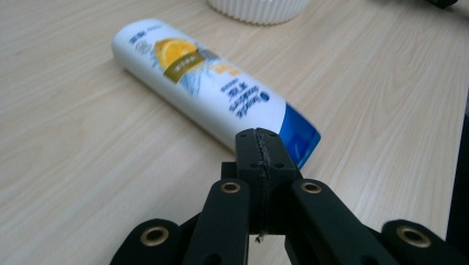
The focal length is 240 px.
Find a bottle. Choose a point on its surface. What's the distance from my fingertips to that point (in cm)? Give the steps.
Where the fingertips would meet: at (256, 146), depth ≈ 11.2 cm
Bottle: at (210, 87), depth ≈ 16.4 cm
Forward = object depth - fingertip depth = 16.4 - 11.2 = 5.2 cm
Right of the fingertips ≈ -2.6 cm
Down from the fingertips ≈ -3.7 cm
Straight-line distance = √(forward² + right² + down²) = √(5.2² + (-2.6)² + (-3.7)²) = 6.9 cm
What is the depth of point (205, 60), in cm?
17.7
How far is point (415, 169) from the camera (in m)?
0.197
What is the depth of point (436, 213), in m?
0.177
